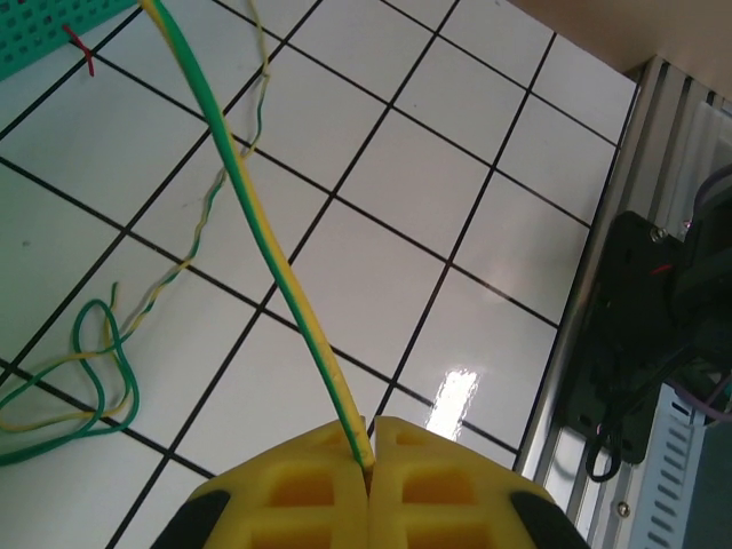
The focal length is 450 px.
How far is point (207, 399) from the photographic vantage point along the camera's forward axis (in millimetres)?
271

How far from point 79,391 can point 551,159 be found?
39.5 centimetres

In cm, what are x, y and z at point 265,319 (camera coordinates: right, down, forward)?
(-6.4, 2.8, 29.4)

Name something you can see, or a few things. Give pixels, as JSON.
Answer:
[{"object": "green-and-yellow cable", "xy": [263, 229]}]

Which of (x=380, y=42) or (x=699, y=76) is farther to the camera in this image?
(x=699, y=76)

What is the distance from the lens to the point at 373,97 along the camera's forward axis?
0.37 meters

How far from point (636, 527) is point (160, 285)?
35.8 centimetres

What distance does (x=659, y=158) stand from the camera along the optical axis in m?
0.43

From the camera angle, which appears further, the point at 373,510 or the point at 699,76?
the point at 699,76

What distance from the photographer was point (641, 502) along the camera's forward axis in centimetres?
31.6

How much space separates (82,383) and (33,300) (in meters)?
0.06

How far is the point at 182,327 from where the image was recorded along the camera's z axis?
28.0 centimetres

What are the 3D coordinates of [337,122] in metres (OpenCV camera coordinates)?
(-0.020, -0.121, 0.354)

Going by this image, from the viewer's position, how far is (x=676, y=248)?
38.5 centimetres

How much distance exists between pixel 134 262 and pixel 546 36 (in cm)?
43.1

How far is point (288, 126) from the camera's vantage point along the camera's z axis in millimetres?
343

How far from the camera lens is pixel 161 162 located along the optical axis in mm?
309

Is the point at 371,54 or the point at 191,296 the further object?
the point at 371,54
